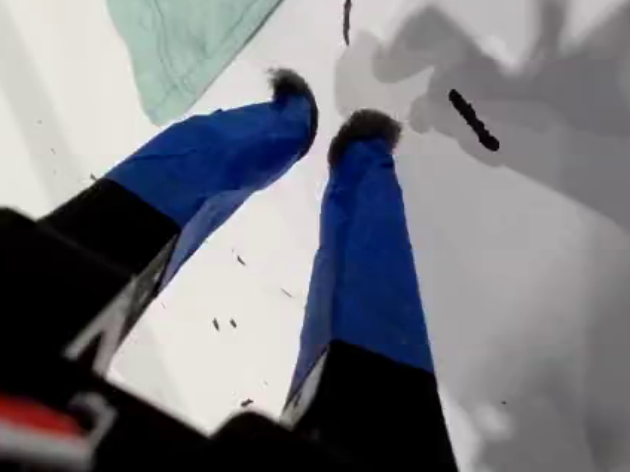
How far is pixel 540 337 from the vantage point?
177 mm

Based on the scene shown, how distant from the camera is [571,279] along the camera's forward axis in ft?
0.543

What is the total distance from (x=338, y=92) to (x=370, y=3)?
0.027 meters

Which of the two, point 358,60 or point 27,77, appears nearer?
point 358,60

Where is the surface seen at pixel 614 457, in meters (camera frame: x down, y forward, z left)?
(0.052, 0.173, -0.070)

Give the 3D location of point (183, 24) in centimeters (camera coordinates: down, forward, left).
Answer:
(-6.9, 23.4, 4.3)

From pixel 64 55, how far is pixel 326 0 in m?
0.155

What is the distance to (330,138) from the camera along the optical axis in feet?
0.669

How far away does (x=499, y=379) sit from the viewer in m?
0.190

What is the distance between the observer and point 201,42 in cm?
23.1

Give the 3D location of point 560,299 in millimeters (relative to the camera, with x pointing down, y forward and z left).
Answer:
(15, 169, -57)

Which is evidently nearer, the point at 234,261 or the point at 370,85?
the point at 370,85

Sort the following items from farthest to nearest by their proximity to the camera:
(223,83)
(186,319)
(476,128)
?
1. (186,319)
2. (223,83)
3. (476,128)

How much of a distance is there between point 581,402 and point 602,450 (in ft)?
0.040

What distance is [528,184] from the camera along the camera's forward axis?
165 millimetres

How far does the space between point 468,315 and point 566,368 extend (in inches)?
1.09

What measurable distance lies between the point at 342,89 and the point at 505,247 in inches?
2.38

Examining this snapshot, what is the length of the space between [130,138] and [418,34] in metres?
0.148

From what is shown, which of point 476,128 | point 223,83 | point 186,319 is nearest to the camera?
point 476,128

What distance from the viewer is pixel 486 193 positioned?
17.3 centimetres

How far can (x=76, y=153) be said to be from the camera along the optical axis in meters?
0.318

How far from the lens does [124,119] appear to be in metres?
0.282

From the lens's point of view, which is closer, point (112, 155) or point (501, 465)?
point (501, 465)
